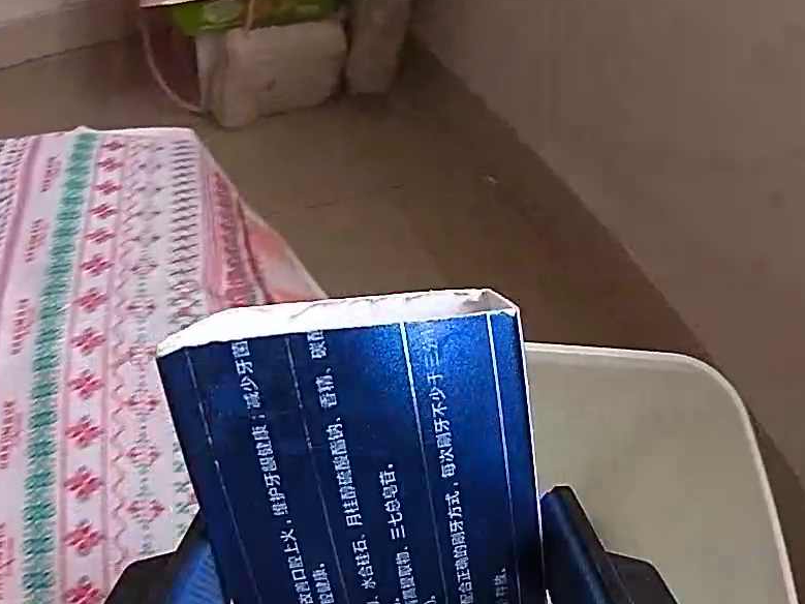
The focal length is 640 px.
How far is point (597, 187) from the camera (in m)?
0.707
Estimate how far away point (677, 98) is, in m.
0.561
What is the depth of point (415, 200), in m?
0.841
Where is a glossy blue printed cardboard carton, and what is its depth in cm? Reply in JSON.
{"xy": [374, 541], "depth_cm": 10.1}
